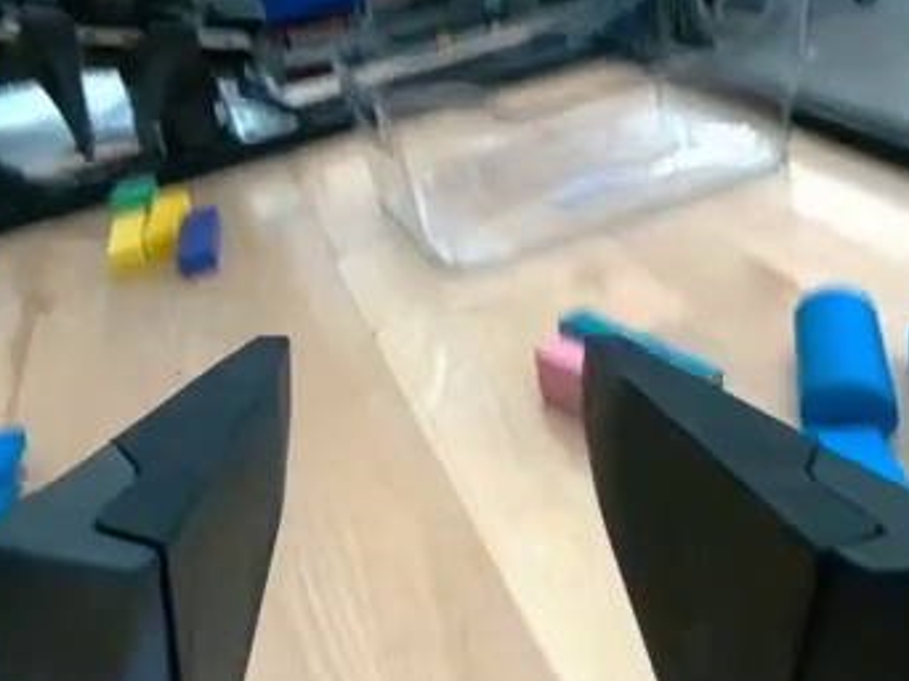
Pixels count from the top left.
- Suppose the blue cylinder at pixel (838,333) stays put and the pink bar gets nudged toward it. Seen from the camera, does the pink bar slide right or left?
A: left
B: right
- B
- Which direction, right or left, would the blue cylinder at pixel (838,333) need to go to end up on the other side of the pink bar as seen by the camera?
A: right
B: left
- B
